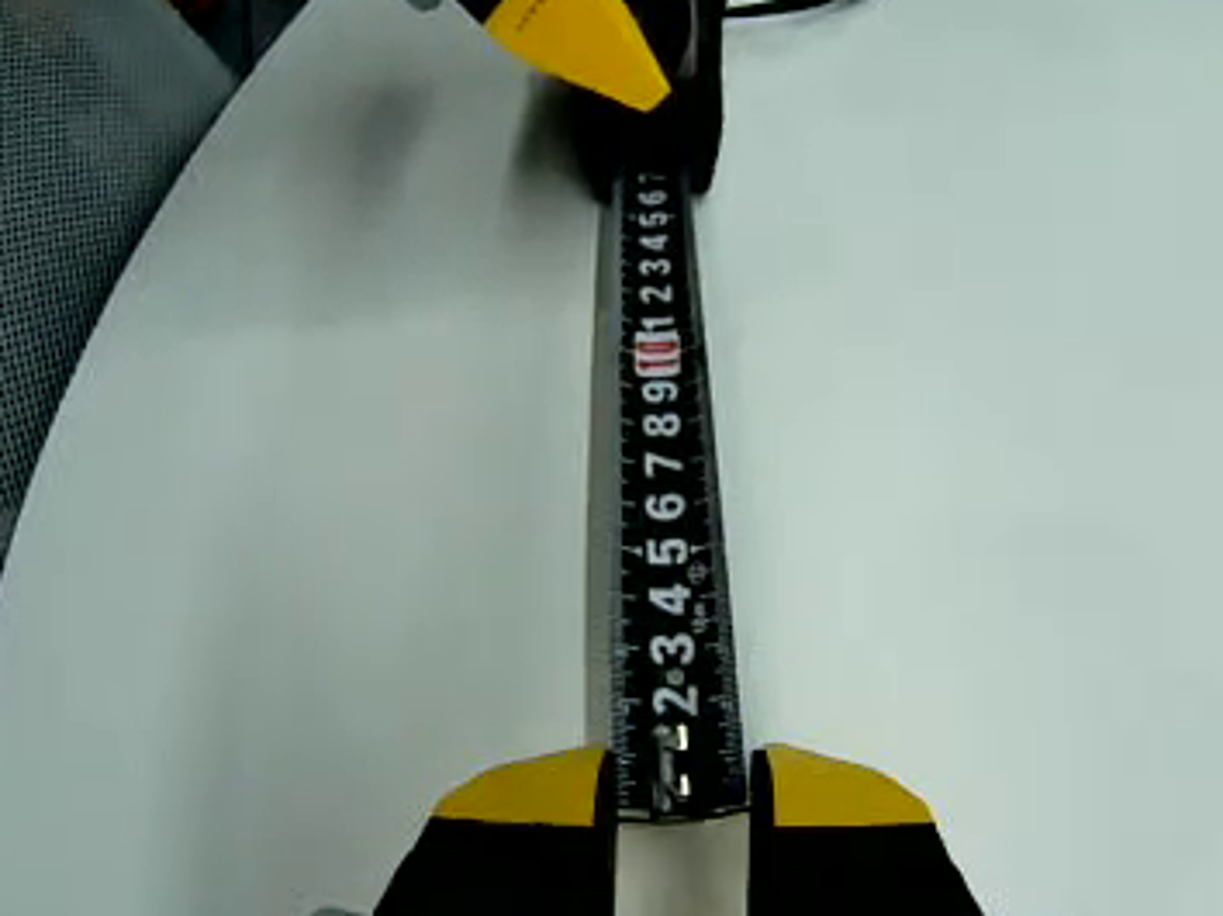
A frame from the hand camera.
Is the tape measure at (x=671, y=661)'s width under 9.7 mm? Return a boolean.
False
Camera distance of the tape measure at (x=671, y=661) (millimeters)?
124 mm.
